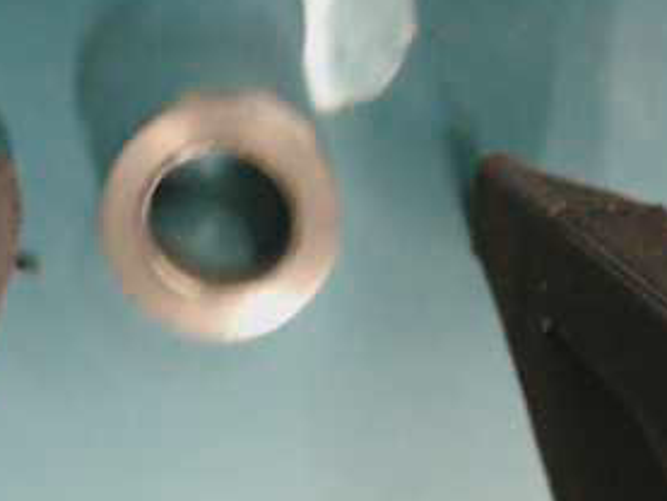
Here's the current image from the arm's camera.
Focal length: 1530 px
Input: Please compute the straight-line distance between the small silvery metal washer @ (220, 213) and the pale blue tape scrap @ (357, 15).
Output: approximately 0.025 metres
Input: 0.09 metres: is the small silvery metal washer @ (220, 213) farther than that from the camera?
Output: yes
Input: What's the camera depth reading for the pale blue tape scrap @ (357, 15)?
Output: approximately 0.154 metres
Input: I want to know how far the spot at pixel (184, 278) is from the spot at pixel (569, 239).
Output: approximately 0.041 metres
